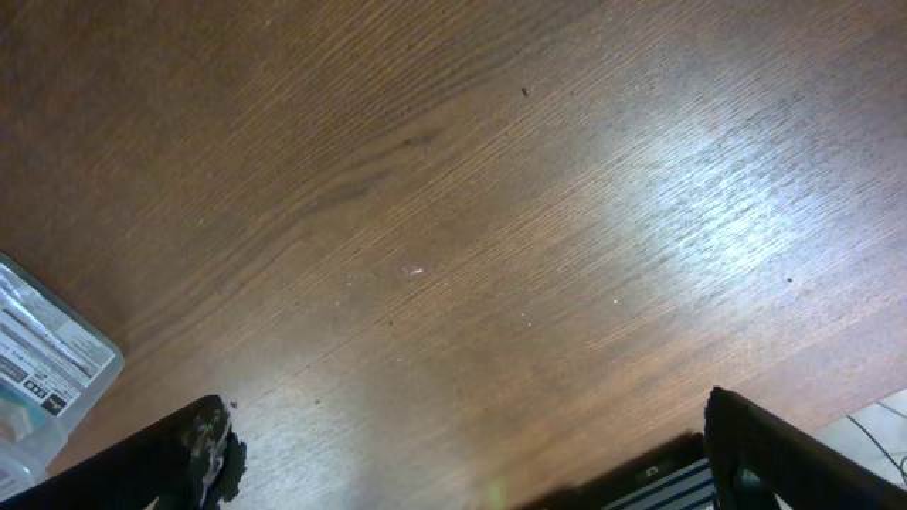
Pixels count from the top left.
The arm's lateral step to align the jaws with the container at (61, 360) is 22.8 cm to the left.
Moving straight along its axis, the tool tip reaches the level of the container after 14.3 cm.
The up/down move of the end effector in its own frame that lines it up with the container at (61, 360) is 9.6 cm down.
